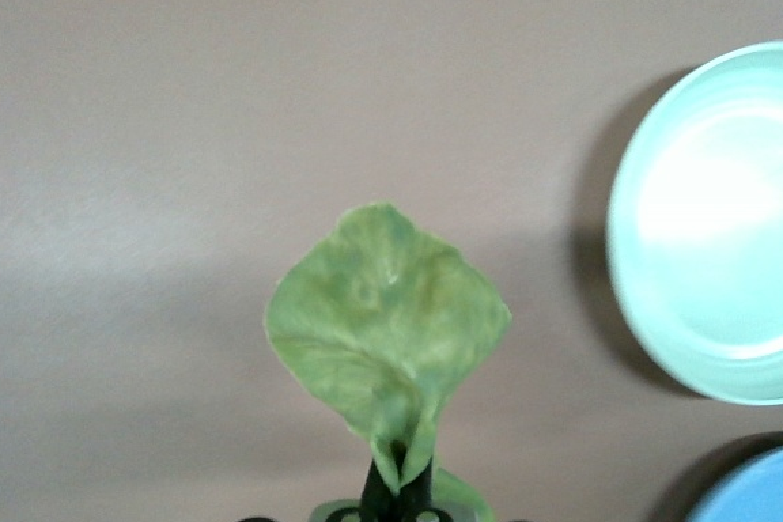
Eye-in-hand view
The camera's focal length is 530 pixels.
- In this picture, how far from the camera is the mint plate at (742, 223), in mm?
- 307 mm
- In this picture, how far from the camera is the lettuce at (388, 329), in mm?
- 149 mm
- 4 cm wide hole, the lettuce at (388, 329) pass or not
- no
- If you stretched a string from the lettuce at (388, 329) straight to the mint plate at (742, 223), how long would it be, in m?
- 0.255 m
